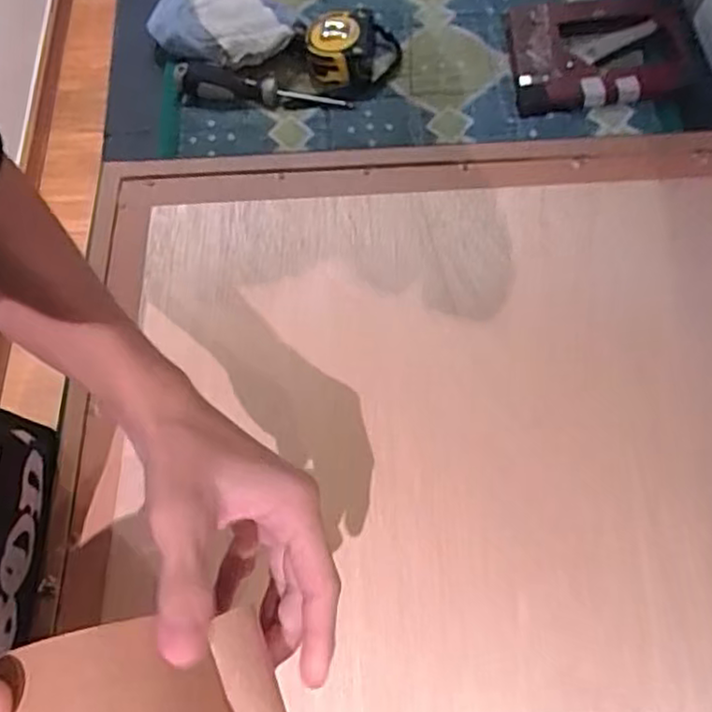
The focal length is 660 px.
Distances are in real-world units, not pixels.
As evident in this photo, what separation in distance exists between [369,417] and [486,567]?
0.135 metres

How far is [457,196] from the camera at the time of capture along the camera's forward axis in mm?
577

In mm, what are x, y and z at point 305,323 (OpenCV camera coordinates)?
(-41, -27, 542)

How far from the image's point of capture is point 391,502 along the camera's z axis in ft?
1.571

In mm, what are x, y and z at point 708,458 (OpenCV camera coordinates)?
(262, 76, 491)

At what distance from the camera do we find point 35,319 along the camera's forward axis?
1.024ft

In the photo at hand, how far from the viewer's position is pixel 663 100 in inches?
24.61

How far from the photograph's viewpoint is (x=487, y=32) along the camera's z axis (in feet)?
2.193

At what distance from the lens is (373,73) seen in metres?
0.642

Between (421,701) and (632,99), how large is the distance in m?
0.540

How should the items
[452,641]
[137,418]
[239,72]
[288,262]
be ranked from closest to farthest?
[137,418] < [452,641] < [288,262] < [239,72]

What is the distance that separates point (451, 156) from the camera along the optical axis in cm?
59.3

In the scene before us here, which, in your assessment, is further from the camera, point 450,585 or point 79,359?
point 450,585

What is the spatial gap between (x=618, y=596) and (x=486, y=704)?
4.54 inches

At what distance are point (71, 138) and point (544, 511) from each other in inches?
61.71

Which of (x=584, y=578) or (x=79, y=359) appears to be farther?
(x=584, y=578)

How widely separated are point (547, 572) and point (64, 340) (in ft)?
1.136

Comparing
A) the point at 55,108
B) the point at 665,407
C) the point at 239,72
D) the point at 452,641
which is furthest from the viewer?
the point at 55,108

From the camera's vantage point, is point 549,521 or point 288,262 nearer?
point 549,521

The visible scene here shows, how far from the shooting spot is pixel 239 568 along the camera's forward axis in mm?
341

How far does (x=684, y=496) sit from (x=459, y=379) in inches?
7.16

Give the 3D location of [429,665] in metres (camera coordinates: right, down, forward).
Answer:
(0.049, 0.205, 0.439)

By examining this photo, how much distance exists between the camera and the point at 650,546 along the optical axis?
0.466m
